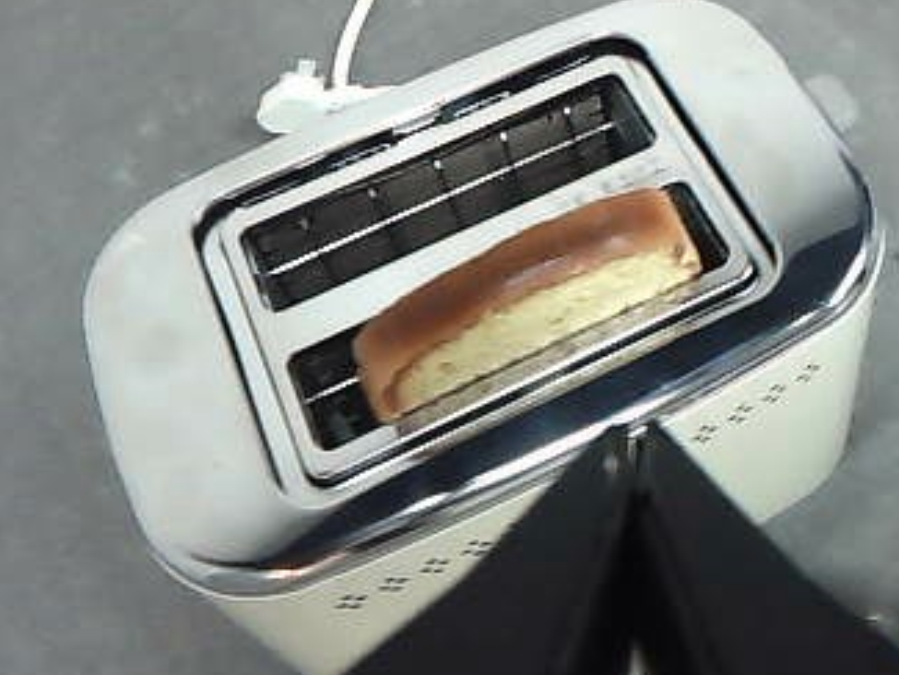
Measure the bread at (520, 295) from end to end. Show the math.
Real span ≈ 10.0 cm
Opposite edges: (360, 371), (678, 222)
Apparent span = √((678 − 360)² + (371 − 222)²) = 351 px
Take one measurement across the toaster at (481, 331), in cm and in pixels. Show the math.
Real span ≈ 24.2 cm
Opposite edges: (120, 466), (867, 189)
Apparent span = √((867 − 120)² + (466 − 189)²) = 797 px
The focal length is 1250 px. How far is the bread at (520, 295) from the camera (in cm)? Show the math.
Depth = focal length × real span / apparent span = 1250 × 10.0 / 351 = 35.6 cm
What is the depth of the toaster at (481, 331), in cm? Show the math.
Depth = focal length × real span / apparent span = 1250 × 24.2 / 797 = 38.0 cm
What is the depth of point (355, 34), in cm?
68.4
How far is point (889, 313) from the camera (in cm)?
58.0
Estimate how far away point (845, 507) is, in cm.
53.3
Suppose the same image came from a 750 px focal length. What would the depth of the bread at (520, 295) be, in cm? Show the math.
Depth = focal length × real span / apparent span = 750 × 10.0 / 351 = 21.4 cm
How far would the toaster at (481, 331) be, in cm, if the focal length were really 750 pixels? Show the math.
Depth = focal length × real span / apparent span = 750 × 24.2 / 797 = 22.8 cm
